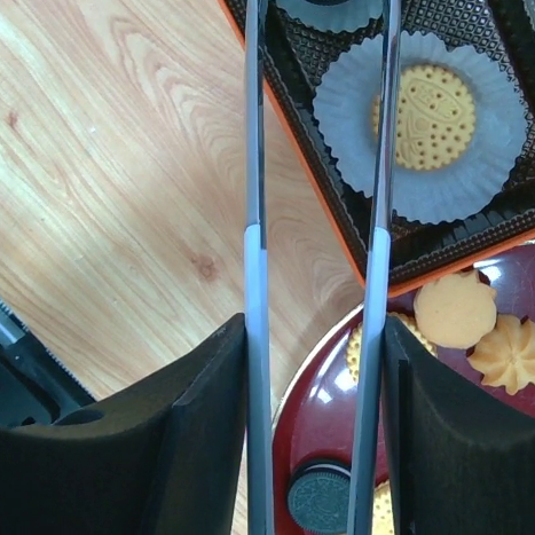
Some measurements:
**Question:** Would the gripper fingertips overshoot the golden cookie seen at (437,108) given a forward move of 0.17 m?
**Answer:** yes

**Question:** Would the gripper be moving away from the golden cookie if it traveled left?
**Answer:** yes

